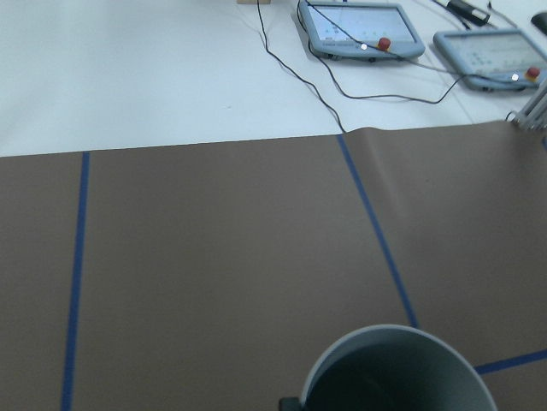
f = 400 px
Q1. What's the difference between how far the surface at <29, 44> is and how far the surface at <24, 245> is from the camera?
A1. Roughly 14.7 inches.

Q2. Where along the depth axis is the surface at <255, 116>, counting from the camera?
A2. About 32.6 inches.

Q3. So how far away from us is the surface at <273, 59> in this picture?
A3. 37.4 inches.

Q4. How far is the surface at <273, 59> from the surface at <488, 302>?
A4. 27.6 inches or so.

